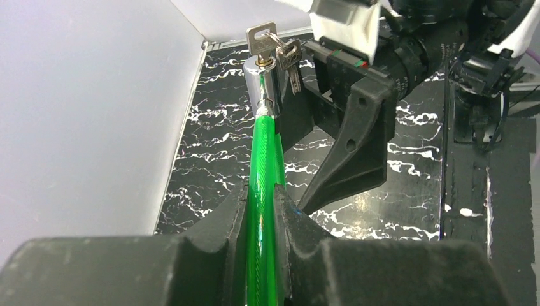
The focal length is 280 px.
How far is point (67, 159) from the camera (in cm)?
61.8
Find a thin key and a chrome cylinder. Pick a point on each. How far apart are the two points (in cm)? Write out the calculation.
Thin key: at (287, 53), depth ≈ 17.2 cm
Chrome cylinder: at (261, 74), depth ≈ 16.4 cm
Difference across the image ≈ 2.2 cm
Depth difference = 17.2 − 16.4 = 0.8 cm
Straight-line distance = √(difference across the image² + depth difference²) = √(2.2² + 0.8²) = 2.3 cm
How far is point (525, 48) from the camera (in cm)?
38.9
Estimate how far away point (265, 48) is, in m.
0.159
